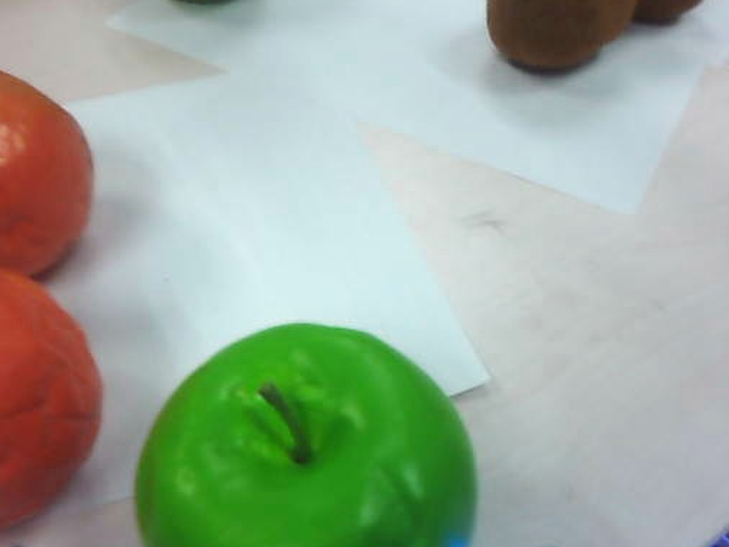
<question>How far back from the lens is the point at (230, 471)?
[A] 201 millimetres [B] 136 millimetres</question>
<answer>[B]</answer>
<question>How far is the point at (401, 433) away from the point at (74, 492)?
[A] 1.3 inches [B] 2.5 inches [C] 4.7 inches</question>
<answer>[C]</answer>
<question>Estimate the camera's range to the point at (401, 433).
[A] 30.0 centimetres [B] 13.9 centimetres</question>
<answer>[B]</answer>
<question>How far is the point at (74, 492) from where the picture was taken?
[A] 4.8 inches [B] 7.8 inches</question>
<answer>[B]</answer>
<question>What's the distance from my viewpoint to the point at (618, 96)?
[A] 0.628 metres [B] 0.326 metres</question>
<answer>[B]</answer>
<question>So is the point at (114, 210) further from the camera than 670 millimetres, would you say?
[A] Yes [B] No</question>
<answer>[B]</answer>
